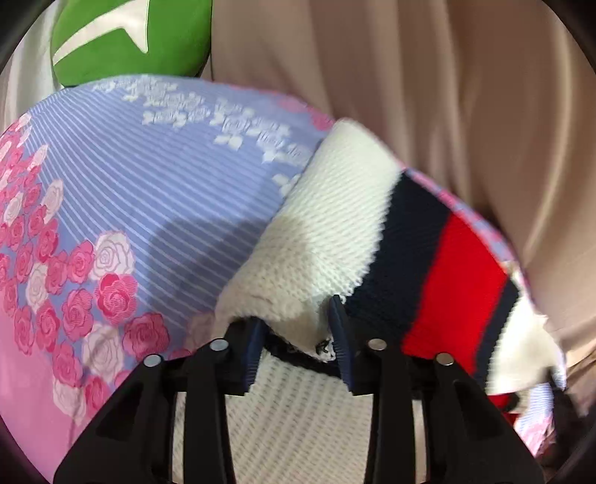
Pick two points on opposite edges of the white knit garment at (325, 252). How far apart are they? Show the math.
True size ≈ 6.1 cm
Endpoints: (272, 220), (363, 276)
Size in the image = √((363 - 272)² + (276 - 220)²) = 107 px
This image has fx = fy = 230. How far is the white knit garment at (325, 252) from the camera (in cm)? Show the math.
Distance = focal length · true size / size in the image = 230 · 6.1 / 107 = 13.1 cm
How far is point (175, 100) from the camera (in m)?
0.171
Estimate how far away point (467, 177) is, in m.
0.248
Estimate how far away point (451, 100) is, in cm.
18.6
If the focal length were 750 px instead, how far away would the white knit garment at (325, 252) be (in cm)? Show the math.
Distance = focal length · true size / size in the image = 750 · 6.1 / 107 = 42.8 cm
